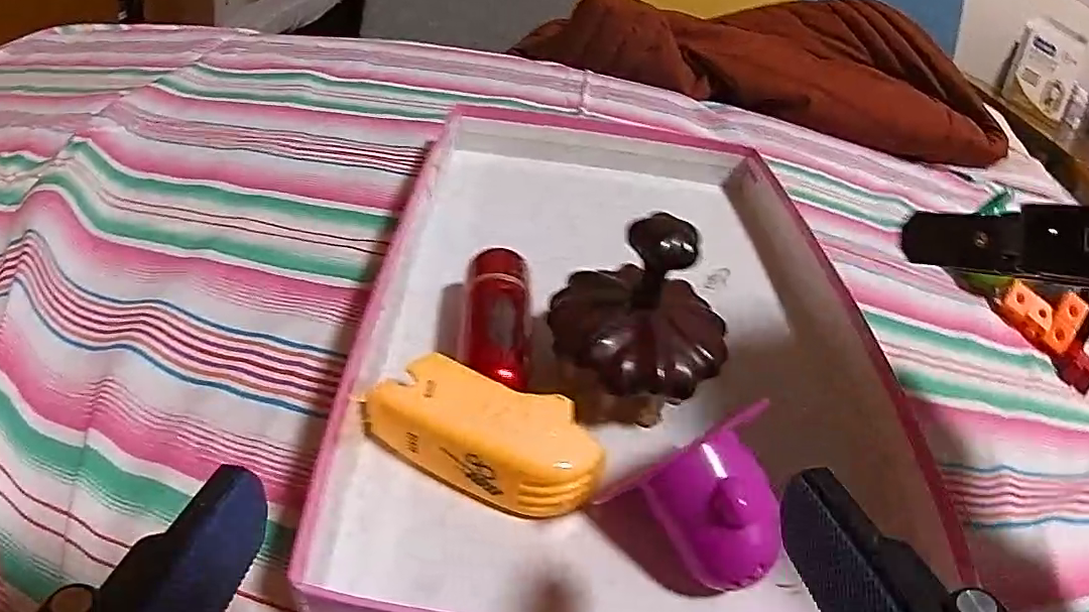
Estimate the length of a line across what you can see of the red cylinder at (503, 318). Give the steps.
Real size ≈ 2.2 cm
Endpoints: (464, 317), (528, 319)
Apparent size = √((528 − 464)² + (319 − 317)²) = 64 px
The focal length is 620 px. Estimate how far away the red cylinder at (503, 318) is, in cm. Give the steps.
Depth = focal length × real size ÷ apparent size = 620 × 2.2 ÷ 64 = 21.3 cm
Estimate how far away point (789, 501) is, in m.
0.102
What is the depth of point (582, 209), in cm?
32.6
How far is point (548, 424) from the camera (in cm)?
17.2
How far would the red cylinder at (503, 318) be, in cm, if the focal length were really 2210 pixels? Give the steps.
Depth = focal length × real size ÷ apparent size = 2210 × 2.2 ÷ 64 = 76.0 cm
